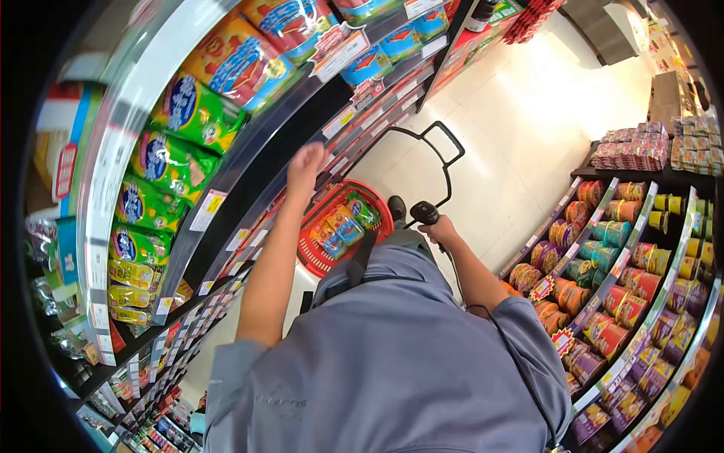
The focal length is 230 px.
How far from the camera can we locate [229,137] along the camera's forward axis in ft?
0.91

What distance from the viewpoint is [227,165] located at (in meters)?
0.30

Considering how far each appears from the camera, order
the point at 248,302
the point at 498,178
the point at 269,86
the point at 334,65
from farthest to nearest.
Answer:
the point at 498,178 > the point at 248,302 > the point at 334,65 > the point at 269,86

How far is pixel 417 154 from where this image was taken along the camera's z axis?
1.24 m

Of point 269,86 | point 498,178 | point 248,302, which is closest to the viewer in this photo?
point 269,86

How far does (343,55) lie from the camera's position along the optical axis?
0.918 feet

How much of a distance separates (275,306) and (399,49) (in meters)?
0.62

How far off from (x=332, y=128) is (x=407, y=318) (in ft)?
1.53

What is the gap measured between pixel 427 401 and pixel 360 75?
0.59 metres

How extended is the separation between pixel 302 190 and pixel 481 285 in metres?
0.39

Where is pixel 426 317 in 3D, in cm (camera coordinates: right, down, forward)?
(6.4, 12.1, 28.4)

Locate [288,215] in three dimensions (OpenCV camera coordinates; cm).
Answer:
(-16.2, -1.8, 39.7)

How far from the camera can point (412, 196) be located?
1309mm

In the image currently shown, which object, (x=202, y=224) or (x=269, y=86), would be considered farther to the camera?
(x=202, y=224)

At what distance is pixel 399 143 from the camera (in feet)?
4.06

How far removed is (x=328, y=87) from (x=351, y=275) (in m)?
0.46

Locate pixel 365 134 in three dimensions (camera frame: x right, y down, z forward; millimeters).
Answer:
(-52, -367, 885)

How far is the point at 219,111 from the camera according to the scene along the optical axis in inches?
9.41

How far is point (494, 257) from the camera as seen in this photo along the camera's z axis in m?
1.26

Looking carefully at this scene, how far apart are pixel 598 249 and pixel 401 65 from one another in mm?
1169

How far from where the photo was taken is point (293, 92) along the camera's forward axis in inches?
11.14

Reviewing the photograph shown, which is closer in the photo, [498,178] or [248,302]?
[248,302]

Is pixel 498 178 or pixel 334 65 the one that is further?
pixel 498 178
